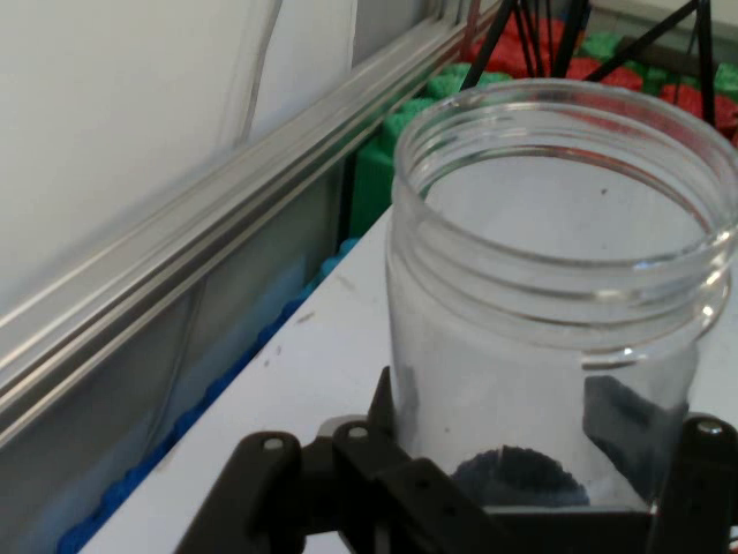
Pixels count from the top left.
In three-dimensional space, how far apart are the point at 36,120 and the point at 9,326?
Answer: 15.2 centimetres
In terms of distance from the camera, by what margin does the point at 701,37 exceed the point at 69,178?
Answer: 29.5 centimetres
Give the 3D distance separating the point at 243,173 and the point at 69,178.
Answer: 16.7 centimetres
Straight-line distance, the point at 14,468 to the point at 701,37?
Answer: 89.4 centimetres
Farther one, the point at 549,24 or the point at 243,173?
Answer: the point at 549,24
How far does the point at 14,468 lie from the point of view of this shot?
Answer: 62.6 centimetres
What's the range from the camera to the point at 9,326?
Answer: 50.2 centimetres
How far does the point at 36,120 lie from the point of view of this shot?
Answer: 52.0 centimetres
